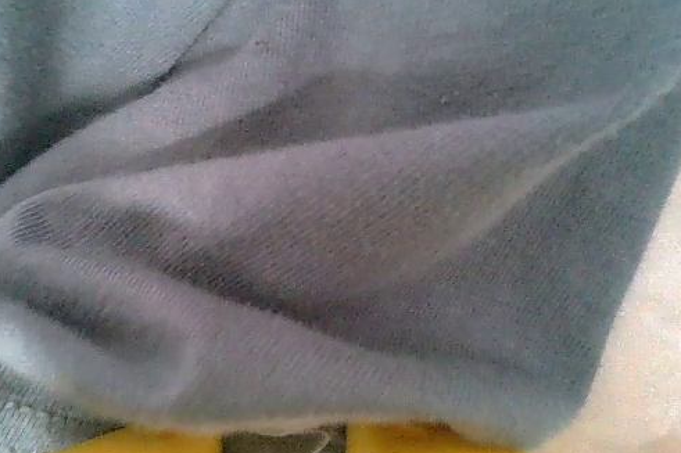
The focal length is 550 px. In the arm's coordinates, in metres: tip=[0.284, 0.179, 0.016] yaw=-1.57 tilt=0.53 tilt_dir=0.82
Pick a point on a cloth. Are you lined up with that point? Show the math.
Cloth: at (296, 135)
Spot straight below the gripper: (285, 429)
Gap right in the picture ≈ 0.004 m
Gap up in the picture ≈ 0.049 m
Picture right, in the arm's axes = (cos(yaw), sin(yaw)) = (cos(-1.57), sin(-1.57)) = (0.001, -1.000)
Picture up, in the arm's axes = (-sin(yaw), cos(yaw)) = (1.000, 0.001)
Move = gap right × picture right + gap up × picture up = 0.004 × (0.001, -1.000) + 0.049 × (1.000, 0.001) = (0.049, -0.004) m
New position = tip + move = (0.284, 0.179) + (0.049, -0.004) = (0.333, 0.175) m
Distance to move = √(0.049² + (-0.004)²) = 0.049 m
Lined up (within 0.02 m)? 0.049 ≥ 0.02, so no
